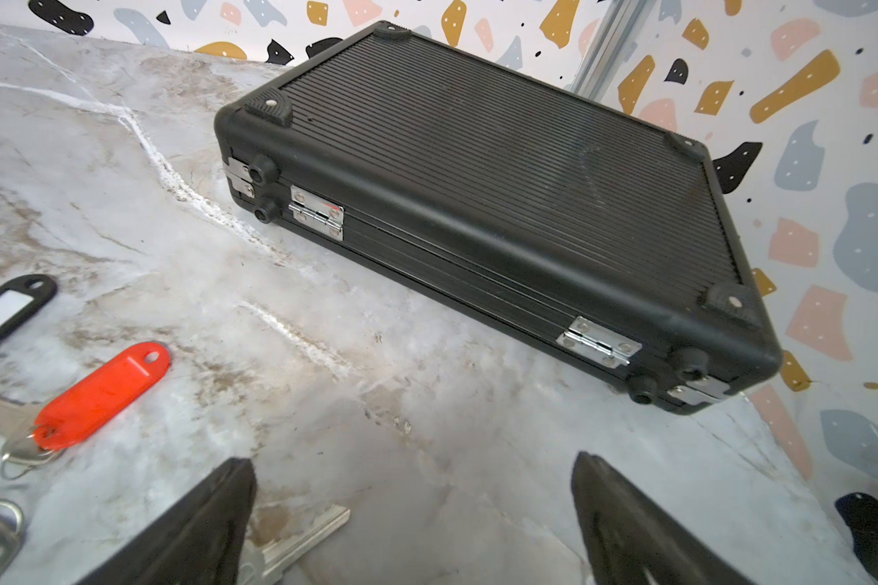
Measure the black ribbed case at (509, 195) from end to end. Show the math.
Real span ≈ 28.2 cm
Opposite edges: (272, 81), (769, 320)
Span in pixels = √((769 - 272)² + (320 - 81)²) = 551 px
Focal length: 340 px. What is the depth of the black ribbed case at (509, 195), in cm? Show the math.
Distance = focal length × real span / span in pixels = 340 × 28.2 / 551 = 17.4 cm
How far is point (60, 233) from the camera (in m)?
0.187
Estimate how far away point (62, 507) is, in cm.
12.3
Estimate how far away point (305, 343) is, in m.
0.176
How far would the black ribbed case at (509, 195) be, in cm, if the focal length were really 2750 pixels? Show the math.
Distance = focal length × real span / span in pixels = 2750 × 28.2 / 551 = 140.7 cm
